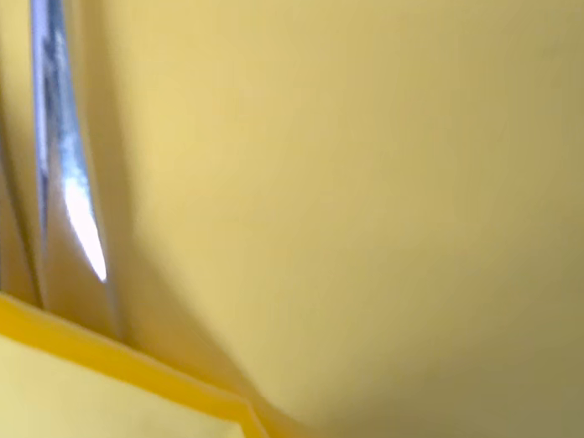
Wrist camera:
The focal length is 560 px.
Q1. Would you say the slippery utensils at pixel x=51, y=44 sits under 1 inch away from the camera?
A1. no

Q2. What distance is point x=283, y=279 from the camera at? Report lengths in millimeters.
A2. 81 millimeters

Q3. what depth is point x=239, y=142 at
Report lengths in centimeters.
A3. 7.7 centimeters

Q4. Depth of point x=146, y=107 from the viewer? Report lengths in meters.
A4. 0.079 meters

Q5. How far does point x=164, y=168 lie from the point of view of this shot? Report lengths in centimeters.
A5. 8.1 centimeters

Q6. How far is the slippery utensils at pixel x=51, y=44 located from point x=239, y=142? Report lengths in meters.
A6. 0.031 meters

